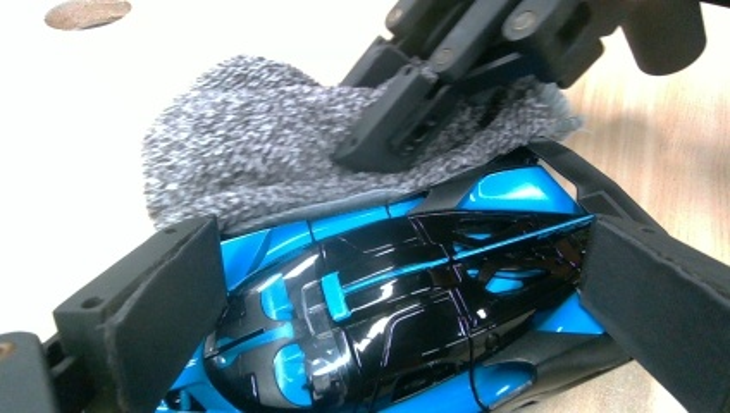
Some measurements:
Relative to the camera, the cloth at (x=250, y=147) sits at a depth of 0.111 m.
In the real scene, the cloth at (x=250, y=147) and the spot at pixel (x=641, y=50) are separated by 0.161 m, point to point.
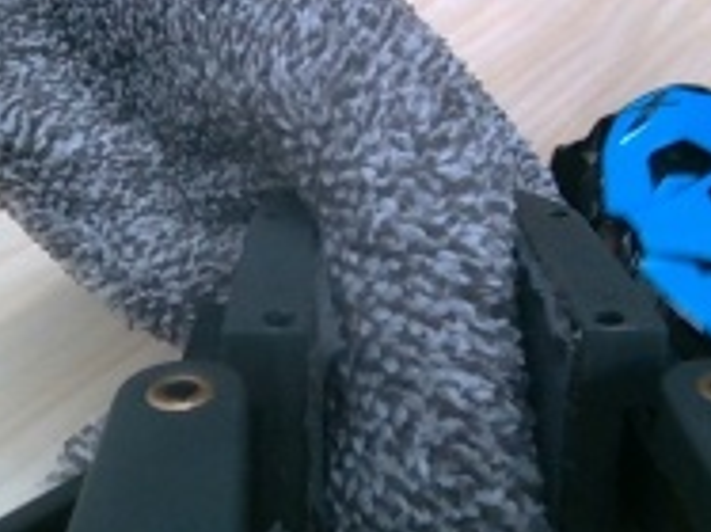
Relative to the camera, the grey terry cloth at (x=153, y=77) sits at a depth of 0.101 m.
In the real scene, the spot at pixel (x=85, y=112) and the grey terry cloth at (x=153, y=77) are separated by 0.009 m, point to point.
